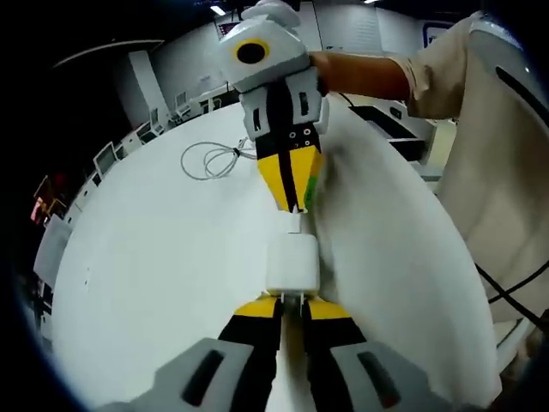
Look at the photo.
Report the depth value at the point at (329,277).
5.4 inches.
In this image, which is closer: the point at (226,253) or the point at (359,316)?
The point at (359,316).
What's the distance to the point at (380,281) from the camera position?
4.9 inches.
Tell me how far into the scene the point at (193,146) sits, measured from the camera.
15.4 inches.
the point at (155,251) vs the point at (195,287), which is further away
The point at (155,251).
